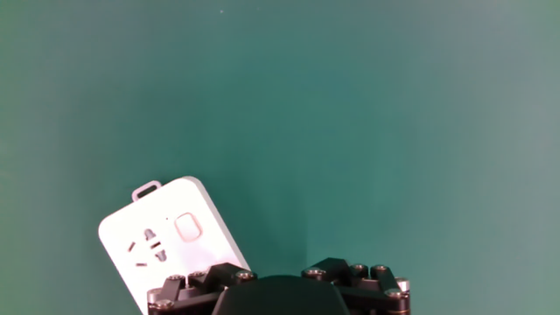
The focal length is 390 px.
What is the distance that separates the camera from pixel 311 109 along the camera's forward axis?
0.972 ft

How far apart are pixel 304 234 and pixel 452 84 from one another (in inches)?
6.26

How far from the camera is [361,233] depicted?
0.298 metres

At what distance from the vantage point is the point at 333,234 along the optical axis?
0.298 m

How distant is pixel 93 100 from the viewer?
0.954 feet

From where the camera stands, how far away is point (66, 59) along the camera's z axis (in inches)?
11.41

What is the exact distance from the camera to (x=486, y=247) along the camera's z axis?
11.89 inches

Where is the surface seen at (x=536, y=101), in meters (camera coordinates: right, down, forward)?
(0.194, -0.047, 0.303)

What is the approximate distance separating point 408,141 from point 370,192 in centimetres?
4.8

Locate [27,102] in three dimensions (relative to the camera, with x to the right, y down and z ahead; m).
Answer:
(-0.187, -0.044, 0.289)

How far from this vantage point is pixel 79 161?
0.954 ft

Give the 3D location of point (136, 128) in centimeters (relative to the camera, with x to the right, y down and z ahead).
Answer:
(-10.8, -2.6, 29.2)

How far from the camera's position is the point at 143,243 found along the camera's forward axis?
267 mm

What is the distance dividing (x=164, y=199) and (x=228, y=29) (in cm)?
13.2

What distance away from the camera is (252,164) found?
29.5cm

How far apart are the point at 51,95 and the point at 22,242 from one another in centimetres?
11.0

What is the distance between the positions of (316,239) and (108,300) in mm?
160

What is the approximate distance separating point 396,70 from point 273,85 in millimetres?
94
